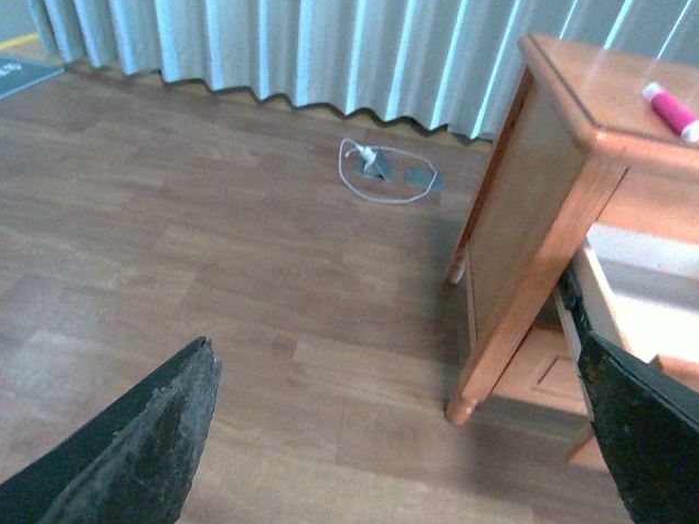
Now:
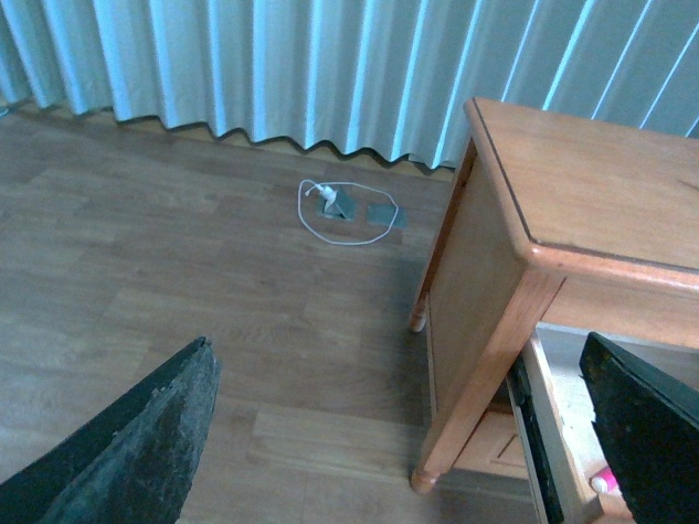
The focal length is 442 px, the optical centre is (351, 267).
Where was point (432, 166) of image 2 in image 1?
[471, 135]
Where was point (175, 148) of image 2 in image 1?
[219, 108]
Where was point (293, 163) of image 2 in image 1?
[332, 128]
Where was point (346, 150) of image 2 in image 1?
[386, 117]
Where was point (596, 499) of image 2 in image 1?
[655, 356]
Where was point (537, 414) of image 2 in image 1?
[588, 312]
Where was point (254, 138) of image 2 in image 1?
[296, 102]
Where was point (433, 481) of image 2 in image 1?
[469, 411]
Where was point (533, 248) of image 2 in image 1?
[597, 135]
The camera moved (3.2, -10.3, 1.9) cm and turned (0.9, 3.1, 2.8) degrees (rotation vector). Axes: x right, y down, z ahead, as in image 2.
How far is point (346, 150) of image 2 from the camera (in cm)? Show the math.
Match in image 1: (386, 117)
Lens distortion: small
With the camera's turn undone = (386, 117) rotated by (-0.9, -3.1, -2.8) degrees = (355, 124)
Shift in y = 124 − 150 = -26 px
Pixels from centre = 124 − 267 = -143 px
Depth = (focal length × move down − pixels from centre × move ahead) / shift = (442 × (-10.3) − (-143) × 1.9) / (-26) = (-4552.6 − (-271.7)) / (-26) = -4280.9 / (-26) = 164.6 cm
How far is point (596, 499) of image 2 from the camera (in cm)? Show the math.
Match in image 1: (655, 356)
Lens distortion: small
With the camera's turn undone = (655, 356) rotated by (-0.9, -3.1, -2.8) degrees = (626, 346)
Shift in y = 346 − 499 = -153 px
Pixels from centre = 346 − 267 = 79 px
Depth = (focal length × move down − pixels from centre × move ahead) / shift = (442 × (-10.3) − 79 × 1.9) / (-153) = (-4552.6 − 150.1) / (-153) = -4702.7 / (-153) = 30.7 cm
